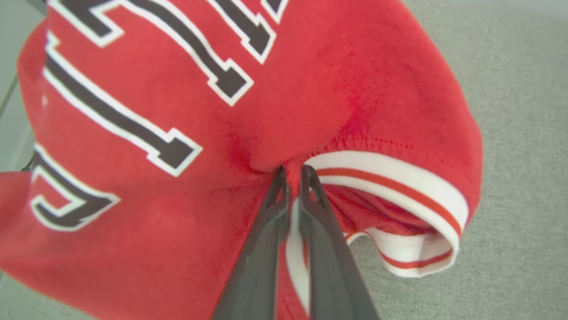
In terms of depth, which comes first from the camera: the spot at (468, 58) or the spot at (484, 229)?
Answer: The spot at (484, 229).
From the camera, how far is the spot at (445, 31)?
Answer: ~16.2 cm.
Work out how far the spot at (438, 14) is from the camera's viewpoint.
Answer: ~16.7 cm.
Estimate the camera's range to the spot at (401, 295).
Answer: ~13.0 cm.
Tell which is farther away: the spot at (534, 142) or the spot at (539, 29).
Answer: The spot at (539, 29).
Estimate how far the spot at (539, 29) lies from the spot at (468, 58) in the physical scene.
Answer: ~7.5 cm.
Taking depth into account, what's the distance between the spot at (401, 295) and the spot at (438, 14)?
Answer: ~19.7 cm.
